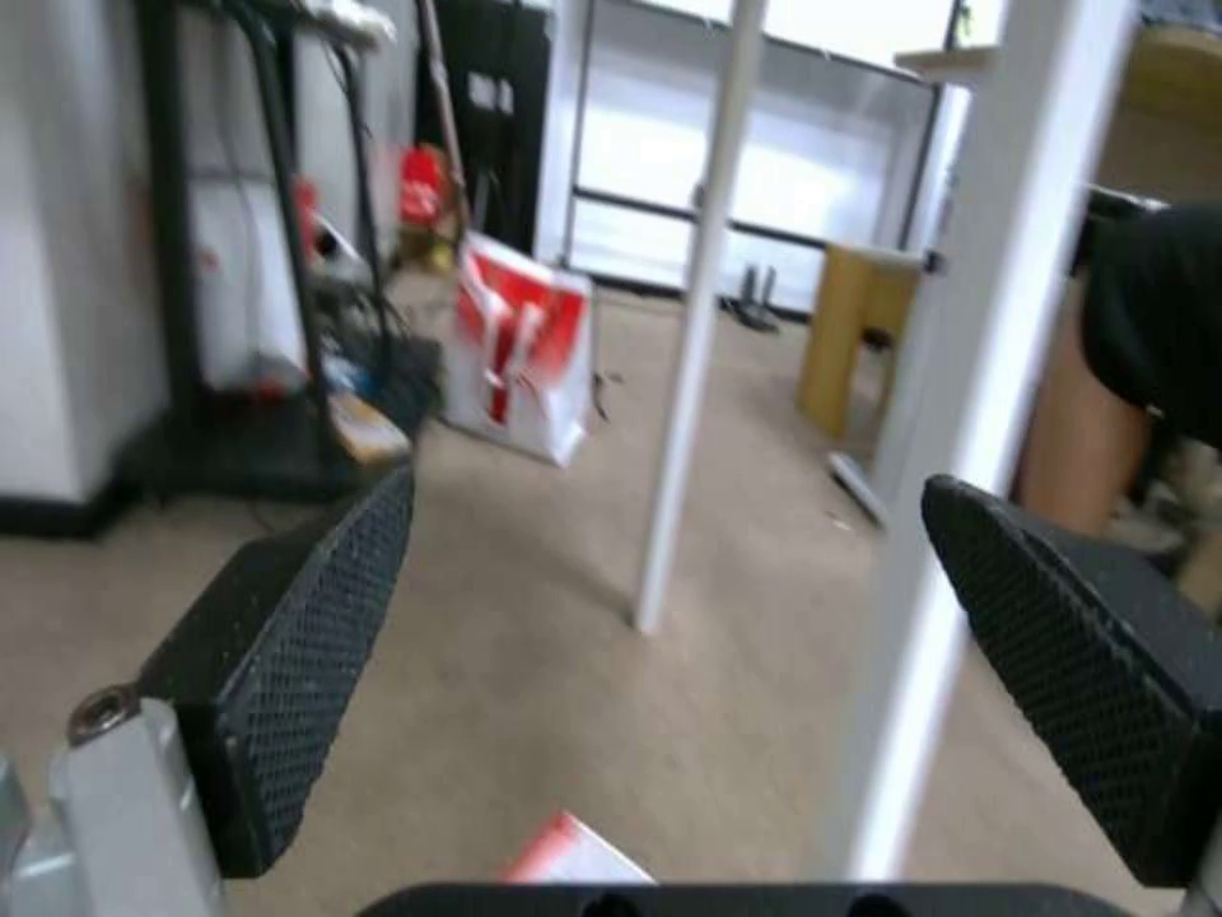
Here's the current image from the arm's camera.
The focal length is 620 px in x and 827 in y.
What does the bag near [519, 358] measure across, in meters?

0.31 m

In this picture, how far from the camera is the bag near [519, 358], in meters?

1.29 m

